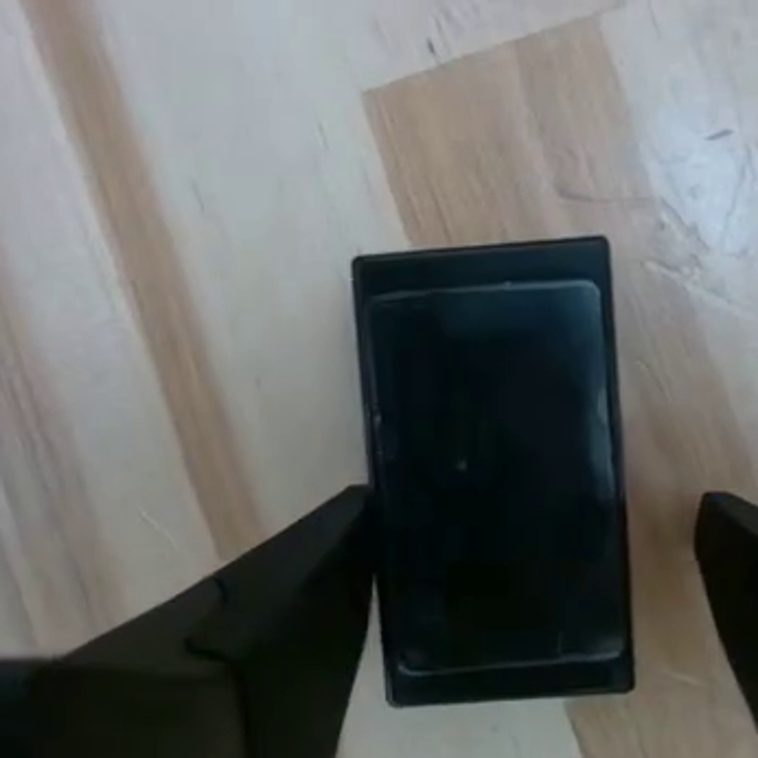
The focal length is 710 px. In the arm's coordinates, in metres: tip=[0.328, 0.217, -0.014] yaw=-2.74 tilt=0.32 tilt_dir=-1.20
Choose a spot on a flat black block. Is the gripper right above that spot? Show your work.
Flat black block: at (496, 463)
Where the gripper would land: (544, 519)
Offset right in the picture: about -0.009 m
Offset up in the picture: about 0.012 m
Picture right, in the arm's axes = (cos(yaw), sin(yaw)) = (cos(-2.74), sin(-2.74)) = (-0.920, -0.391)
Picture up, in the arm's axes = (-sin(yaw), cos(yaw)) = (0.391, -0.920)
Move = offset right * picture right + offset up * picture up = -0.009 * (-0.920, -0.391) + 0.012 * (0.391, -0.920) = (0.013, -0.008) m
New position = tip + move = (0.328, 0.217) + (0.013, -0.008) = (0.341, 0.209) m
Distance to move = sqrt(0.013^2 + (-0.008)^2) = 0.015 m
Lined up (within 0.02 m)? 0.015 < 0.02, so yes
